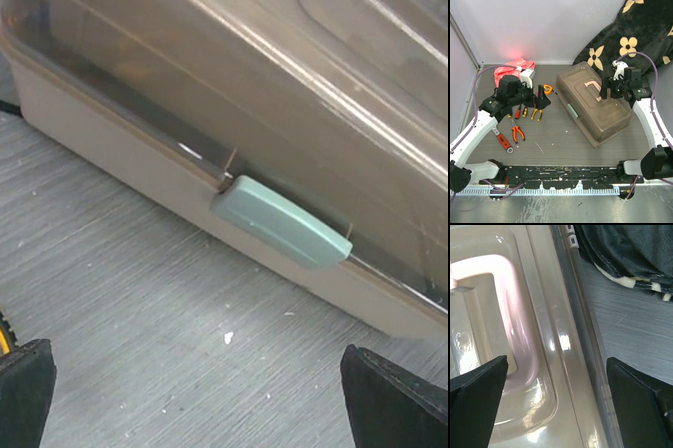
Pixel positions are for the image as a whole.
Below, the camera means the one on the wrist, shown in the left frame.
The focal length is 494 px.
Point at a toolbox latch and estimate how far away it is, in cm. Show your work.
Position in the image: (283, 222)
Edge pixels: (225, 191), (342, 260)
Size in pixels = sqrt((342 - 225)^2 + (260 - 191)^2) = 136 px
Physical size: about 9.0 cm
Depth = focal length * physical size / size in pixels = 494 * 9.0 / 136 = 32.7 cm
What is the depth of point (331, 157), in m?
0.269
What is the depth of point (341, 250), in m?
0.317
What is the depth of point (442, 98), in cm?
26.3
